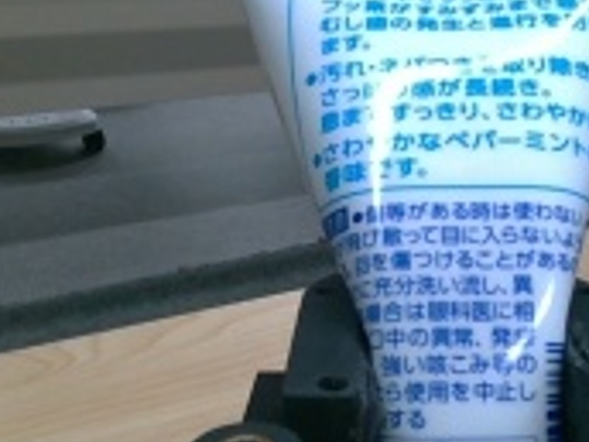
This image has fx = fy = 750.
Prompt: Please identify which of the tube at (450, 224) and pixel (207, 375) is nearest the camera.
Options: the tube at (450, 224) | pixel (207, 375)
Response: the tube at (450, 224)

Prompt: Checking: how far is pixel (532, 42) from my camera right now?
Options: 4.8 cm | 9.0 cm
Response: 9.0 cm

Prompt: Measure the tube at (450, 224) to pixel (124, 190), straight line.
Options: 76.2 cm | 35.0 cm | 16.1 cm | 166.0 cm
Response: 166.0 cm

